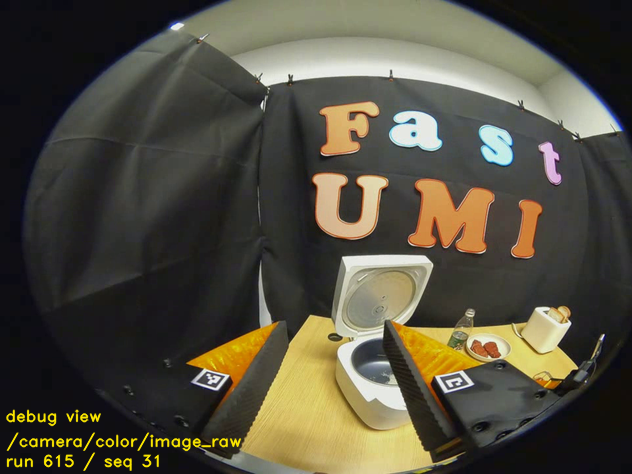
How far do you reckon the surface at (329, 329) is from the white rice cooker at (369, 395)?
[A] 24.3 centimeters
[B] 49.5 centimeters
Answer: [B]
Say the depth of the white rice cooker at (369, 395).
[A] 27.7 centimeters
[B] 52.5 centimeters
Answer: [A]
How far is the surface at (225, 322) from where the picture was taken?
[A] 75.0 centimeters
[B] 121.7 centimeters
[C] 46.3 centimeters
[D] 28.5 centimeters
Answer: [A]
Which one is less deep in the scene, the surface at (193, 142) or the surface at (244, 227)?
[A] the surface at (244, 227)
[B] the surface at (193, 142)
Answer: [B]
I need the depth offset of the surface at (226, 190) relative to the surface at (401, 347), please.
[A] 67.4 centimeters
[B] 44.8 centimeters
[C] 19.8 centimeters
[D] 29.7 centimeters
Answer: [A]
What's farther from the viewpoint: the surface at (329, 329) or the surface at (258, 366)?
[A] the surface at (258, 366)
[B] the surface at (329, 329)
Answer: [B]
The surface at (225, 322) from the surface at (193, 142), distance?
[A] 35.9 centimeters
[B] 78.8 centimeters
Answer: [B]
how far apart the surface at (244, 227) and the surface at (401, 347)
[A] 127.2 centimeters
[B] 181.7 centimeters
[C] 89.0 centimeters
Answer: [C]
